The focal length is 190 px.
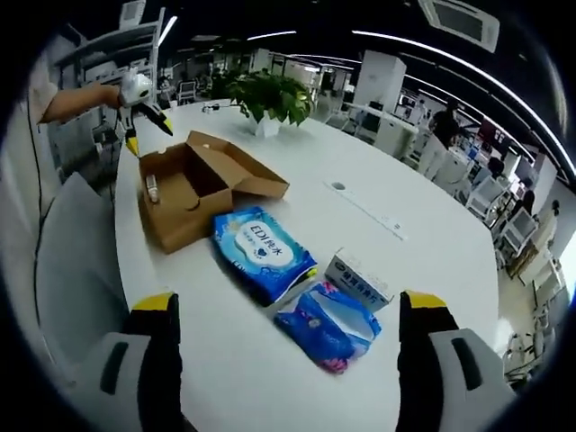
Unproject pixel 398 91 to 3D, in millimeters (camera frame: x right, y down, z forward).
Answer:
(3263, -3630, 4111)

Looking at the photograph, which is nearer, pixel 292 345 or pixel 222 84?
pixel 292 345

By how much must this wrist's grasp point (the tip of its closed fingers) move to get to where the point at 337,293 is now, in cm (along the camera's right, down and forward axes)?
(5.8, 5.9, 11.7)

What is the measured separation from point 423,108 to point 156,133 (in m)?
6.240

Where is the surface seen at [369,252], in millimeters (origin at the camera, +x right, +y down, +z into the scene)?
(173, 86, 376)

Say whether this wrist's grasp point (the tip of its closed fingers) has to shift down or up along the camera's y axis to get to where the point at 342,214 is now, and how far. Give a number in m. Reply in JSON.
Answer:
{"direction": "up", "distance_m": 0.050}

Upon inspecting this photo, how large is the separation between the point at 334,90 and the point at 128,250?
645.3 cm

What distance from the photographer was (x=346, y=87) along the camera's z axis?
4.792 meters

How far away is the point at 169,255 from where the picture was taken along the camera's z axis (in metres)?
0.299

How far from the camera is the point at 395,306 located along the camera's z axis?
0.282 m

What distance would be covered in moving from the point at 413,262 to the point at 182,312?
0.478 meters

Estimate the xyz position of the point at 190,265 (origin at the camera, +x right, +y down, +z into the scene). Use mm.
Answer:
(-174, 93, 294)

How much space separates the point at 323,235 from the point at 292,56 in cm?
710.9

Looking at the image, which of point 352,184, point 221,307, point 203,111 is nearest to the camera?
point 221,307

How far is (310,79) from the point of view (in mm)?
5079

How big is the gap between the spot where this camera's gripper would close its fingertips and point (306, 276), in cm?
19.1

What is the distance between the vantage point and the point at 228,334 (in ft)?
0.726

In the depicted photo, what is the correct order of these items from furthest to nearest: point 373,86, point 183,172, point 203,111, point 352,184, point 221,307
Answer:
point 373,86, point 203,111, point 352,184, point 183,172, point 221,307

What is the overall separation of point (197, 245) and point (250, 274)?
5.63 inches

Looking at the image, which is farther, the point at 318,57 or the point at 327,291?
the point at 318,57

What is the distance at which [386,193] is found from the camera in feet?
1.884

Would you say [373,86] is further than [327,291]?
Yes

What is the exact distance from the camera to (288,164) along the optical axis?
61.9 cm

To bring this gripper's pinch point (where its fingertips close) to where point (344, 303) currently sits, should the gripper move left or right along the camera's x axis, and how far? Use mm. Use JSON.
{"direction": "right", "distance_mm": 61}

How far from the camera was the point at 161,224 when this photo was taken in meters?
0.256

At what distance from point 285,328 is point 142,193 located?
487 millimetres

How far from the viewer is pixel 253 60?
4.841m
